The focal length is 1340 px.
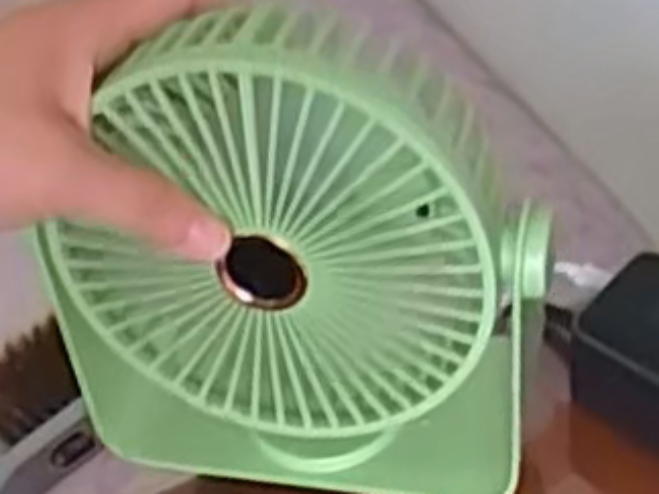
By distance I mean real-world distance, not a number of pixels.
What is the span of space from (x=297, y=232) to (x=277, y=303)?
26 millimetres

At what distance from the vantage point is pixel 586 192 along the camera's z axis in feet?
3.308

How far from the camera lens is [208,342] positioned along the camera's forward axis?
1.500 feet

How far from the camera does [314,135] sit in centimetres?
38.4

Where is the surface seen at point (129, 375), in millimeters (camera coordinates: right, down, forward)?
(-70, 45, 473)

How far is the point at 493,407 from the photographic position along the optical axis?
453mm

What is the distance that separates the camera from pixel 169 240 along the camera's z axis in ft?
1.336

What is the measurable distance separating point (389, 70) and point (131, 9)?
8.2 cm

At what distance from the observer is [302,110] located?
0.381 meters

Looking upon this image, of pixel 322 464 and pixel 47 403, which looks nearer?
pixel 322 464

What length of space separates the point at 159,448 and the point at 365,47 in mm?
184

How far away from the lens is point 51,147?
390mm

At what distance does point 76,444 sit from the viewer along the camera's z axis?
2.893 feet

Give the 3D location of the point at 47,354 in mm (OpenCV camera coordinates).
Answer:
(-192, 74, 919)

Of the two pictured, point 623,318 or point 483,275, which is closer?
point 483,275

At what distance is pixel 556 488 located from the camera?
1.649 ft

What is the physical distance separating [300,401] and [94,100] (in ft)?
0.443

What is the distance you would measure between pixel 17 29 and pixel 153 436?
16.8 cm

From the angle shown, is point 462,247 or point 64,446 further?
point 64,446

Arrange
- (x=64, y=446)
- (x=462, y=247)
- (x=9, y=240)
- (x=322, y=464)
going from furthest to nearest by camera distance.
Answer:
(x=9, y=240) > (x=64, y=446) > (x=322, y=464) > (x=462, y=247)

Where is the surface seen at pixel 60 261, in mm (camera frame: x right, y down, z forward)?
(-88, 5, 443)

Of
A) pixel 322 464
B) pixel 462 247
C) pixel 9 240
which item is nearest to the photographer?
pixel 462 247

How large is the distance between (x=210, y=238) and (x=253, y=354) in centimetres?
6.5
